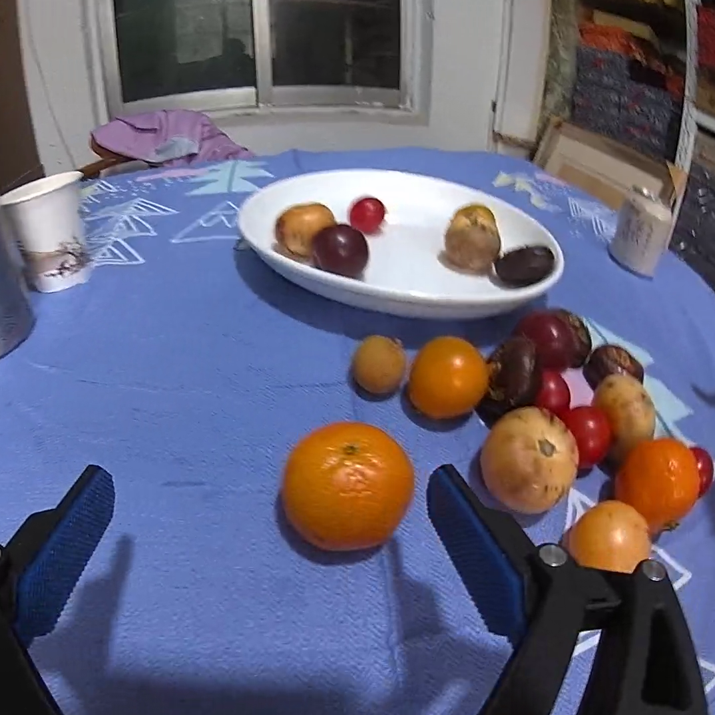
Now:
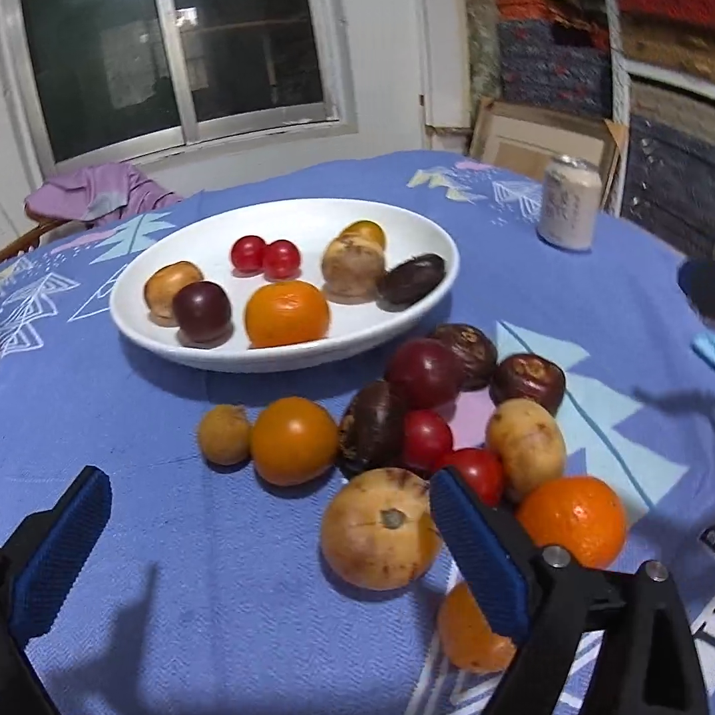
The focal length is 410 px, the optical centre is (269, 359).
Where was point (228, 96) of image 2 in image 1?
[304, 67]
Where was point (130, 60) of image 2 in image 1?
[213, 16]
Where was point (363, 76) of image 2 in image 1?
[441, 73]
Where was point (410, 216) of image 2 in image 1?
[513, 210]
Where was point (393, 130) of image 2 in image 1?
[461, 130]
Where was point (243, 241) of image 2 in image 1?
[364, 201]
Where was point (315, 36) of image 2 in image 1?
[400, 26]
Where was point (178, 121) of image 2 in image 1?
[253, 82]
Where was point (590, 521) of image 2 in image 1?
[678, 475]
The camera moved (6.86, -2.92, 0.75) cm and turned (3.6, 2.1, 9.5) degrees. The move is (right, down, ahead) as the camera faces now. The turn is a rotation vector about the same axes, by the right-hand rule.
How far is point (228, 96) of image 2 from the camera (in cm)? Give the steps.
Match in image 1: (304, 67)
Lens distortion: too large to triangulate
Depth by eye ≈ 125.0 cm
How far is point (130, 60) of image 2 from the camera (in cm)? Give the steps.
Match in image 1: (213, 16)
Lens distortion: too large to triangulate
Depth by eye ≈ 109.8 cm
